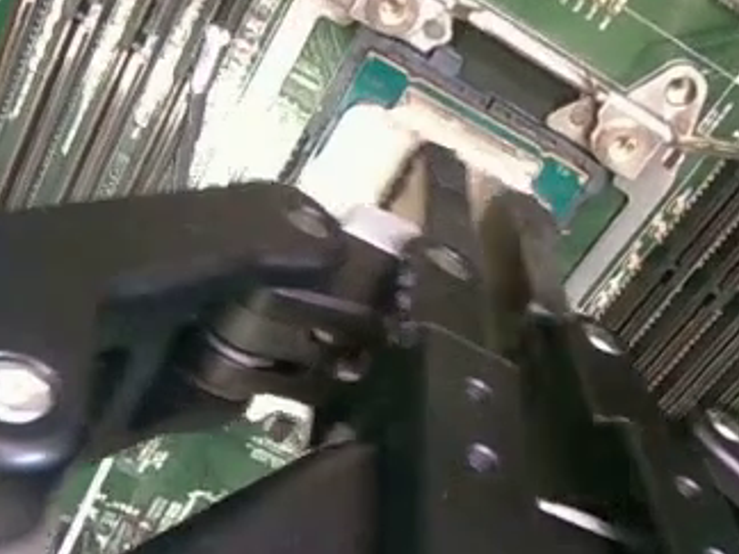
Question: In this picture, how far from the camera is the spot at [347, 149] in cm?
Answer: 15.8 cm

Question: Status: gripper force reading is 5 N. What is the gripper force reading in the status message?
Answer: The gripper force reading is 5 N.

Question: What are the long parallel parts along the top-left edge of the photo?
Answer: Slots on a circuit board

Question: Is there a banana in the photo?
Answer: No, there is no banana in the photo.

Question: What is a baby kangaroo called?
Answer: A joey

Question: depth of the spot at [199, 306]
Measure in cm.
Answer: 9.7 cm

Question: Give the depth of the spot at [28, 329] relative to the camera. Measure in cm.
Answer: 7.4 cm

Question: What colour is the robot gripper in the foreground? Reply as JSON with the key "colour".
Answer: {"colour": "black"}

